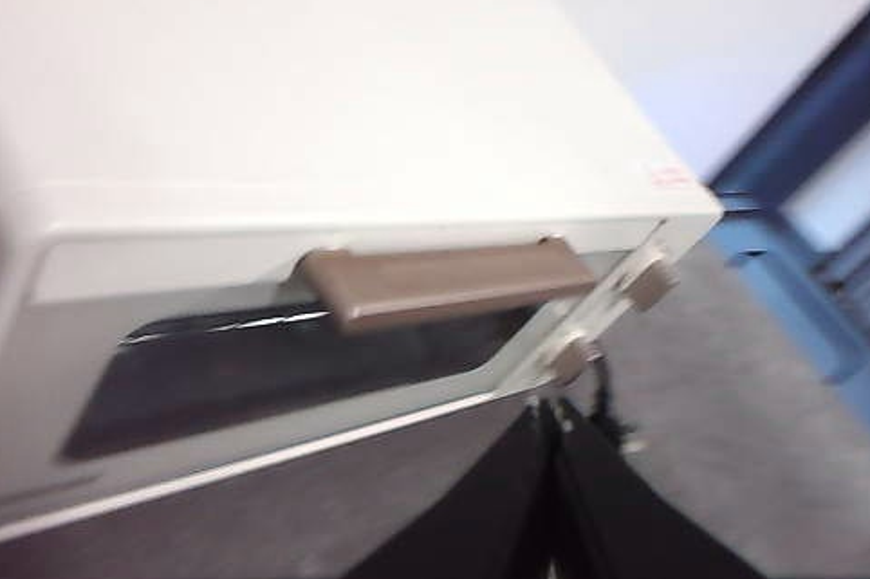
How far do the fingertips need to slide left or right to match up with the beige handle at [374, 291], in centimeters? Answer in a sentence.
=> The horizontal offset in the image from the tool tip to the beige handle at [374, 291] is 5.8 cm left.
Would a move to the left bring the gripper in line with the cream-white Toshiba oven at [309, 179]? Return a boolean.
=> True
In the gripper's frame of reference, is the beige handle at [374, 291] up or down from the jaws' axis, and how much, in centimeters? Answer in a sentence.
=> The gripper's vertical error to the beige handle at [374, 291], expressed in its own frame, is 3.1 cm down.
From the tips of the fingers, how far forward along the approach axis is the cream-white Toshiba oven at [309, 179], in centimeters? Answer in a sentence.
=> Looking down the gripper's axis, the fingertips are behind the cream-white Toshiba oven at [309, 179] by 15.0 cm.
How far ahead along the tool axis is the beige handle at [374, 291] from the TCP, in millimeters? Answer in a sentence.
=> For the fingertips to be even with the beige handle at [374, 291], the arm must advance 141 mm.
